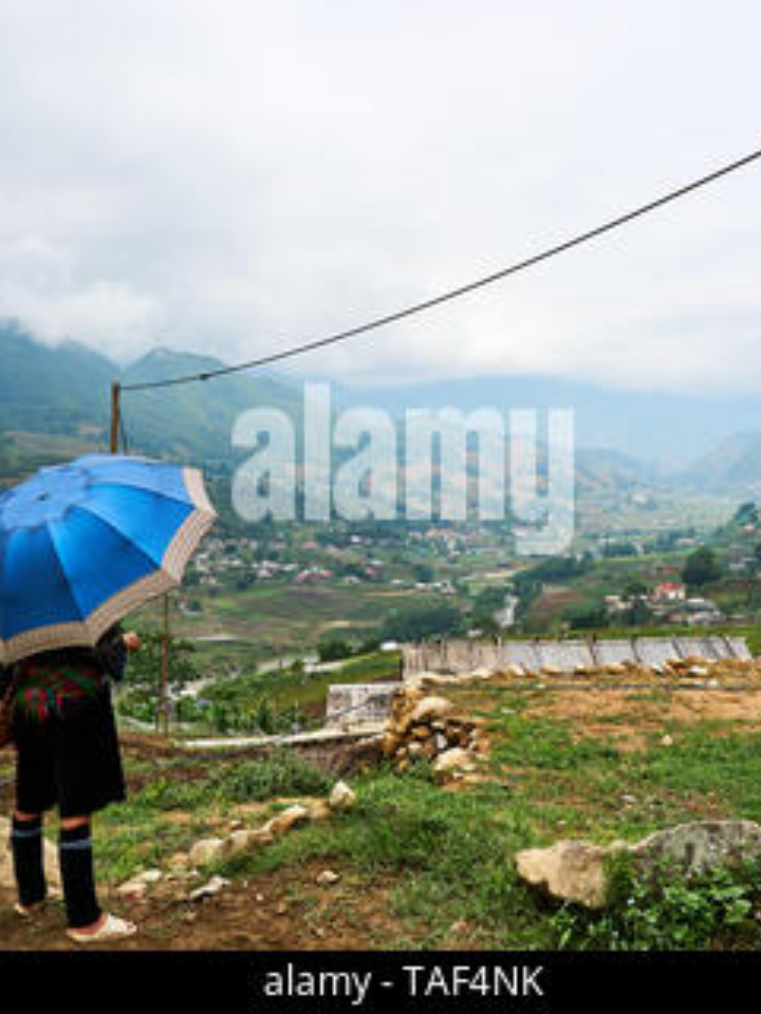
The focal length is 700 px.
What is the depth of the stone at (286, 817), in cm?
586.1
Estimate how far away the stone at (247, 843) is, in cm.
561.7
